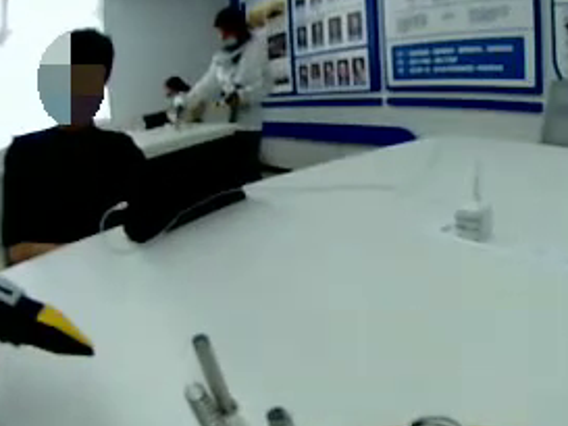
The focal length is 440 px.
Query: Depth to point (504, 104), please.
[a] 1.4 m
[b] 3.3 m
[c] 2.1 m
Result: [c]
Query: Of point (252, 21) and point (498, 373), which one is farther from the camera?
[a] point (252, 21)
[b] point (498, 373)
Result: [a]
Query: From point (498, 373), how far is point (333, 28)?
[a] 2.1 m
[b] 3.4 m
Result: [b]
